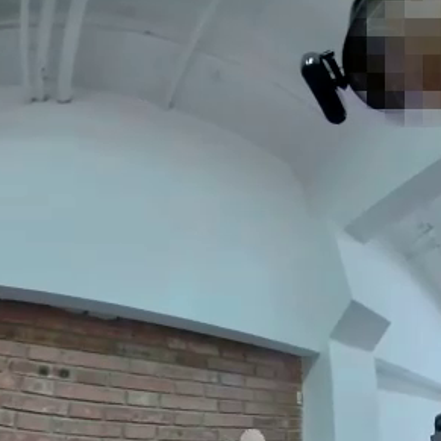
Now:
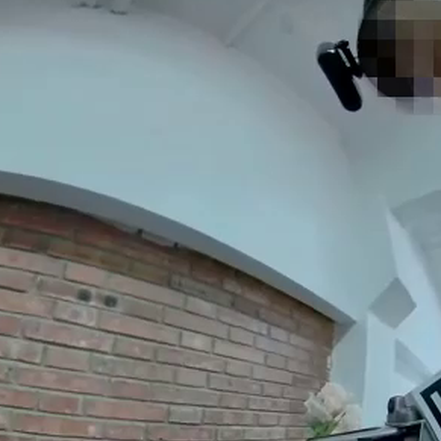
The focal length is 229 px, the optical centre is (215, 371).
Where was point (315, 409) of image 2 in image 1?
out of view
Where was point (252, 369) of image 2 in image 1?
[203, 417]
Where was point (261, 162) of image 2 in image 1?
[192, 223]
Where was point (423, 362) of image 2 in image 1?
[423, 375]
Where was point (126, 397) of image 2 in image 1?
out of view
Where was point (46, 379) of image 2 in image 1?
[18, 439]
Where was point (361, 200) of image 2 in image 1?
[312, 229]
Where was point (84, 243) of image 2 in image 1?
[42, 328]
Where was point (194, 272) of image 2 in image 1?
[137, 337]
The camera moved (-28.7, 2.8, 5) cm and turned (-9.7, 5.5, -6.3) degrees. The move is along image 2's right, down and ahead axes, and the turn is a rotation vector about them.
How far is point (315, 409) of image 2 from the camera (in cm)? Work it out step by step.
Match in image 1: out of view, so can't triangulate
Depth ~ 52.5 cm
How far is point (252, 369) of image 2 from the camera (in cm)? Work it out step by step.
Match in image 1: (203, 417)
Lens distortion: small
Without the rotation = (203, 417) rotated by (9.7, -5.5, 6.3) degrees = (178, 375)
Parallax in x = 178 - 252 = -74 px
Pixels from centre = 178 - 215 = -37 px
Depth = (focal length * move right - pixels from centre * move ahead) / parallax = (229 * (-28.7) - (-37) * 5) / (-74) = (-6572.3 - (-185)) / (-74) = -6387.3 / (-74) = 86.3 cm
